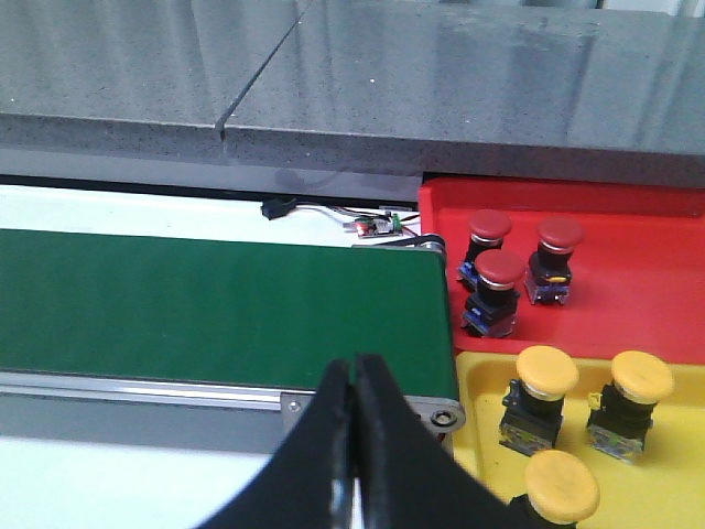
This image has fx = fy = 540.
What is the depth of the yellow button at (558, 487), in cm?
27.4
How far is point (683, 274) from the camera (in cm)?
52.2
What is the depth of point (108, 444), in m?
0.382
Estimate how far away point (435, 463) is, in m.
0.074
